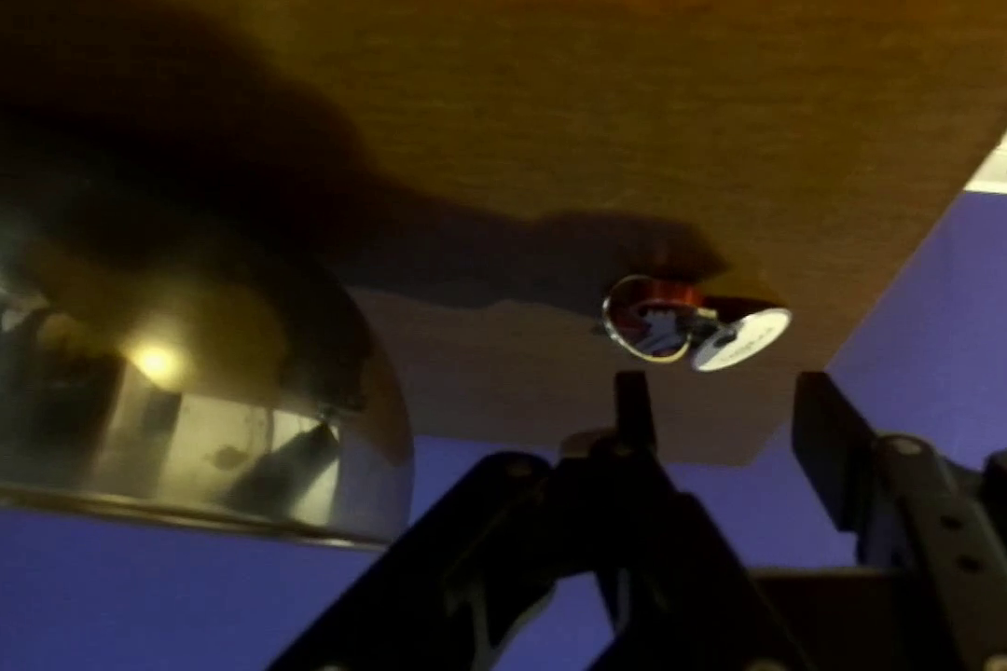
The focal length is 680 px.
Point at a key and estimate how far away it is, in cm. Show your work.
Position in the image: (660, 327)
Edge pixels: (601, 309), (772, 342)
Apparent size = √((772 − 601)² + (342 − 309)²) = 174 px
Actual size ≈ 4.9 cm
Depth = focal length × actual size / apparent size = 680 × 4.9 / 174 = 19.1 cm
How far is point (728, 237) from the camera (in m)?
0.150
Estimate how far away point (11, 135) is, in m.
0.120
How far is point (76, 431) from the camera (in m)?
0.105
